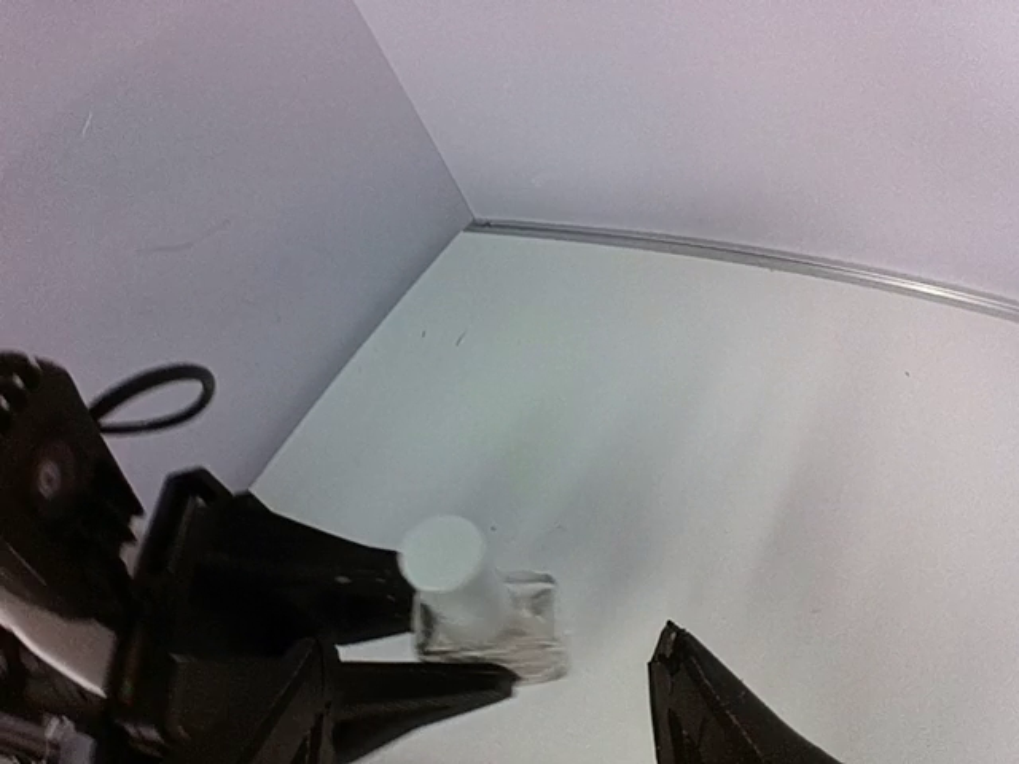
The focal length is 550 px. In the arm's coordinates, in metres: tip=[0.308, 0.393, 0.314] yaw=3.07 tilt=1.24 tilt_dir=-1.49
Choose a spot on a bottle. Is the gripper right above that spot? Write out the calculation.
Bottle: at (472, 613)
Going straight down, the gripper lands at: (685, 742)
Error right in the image ≈ -0.008 m
Error up in the image ≈ 0.010 m
Image right, in the arm's axes = (cos(yaw), sin(yaw)) = (cos(3.07), sin(3.07)) = (-0.997, 0.072)
Image up, in the arm's axes = (-sin(yaw), cos(yaw)) = (-0.072, -0.997)
Move = error right × image right + error up × image up = -0.008 × (-0.997, 0.072) + 0.010 × (-0.072, -0.997) = (0.007, -0.011) m
Target = tip + move = (0.308, 0.393) + (0.007, -0.011) = (0.315, 0.382) m
Length of the move = √(0.007² + (-0.011)²) = 0.013 m
Lined up (within 0.02 m)? 0.013 < 0.02, so yes
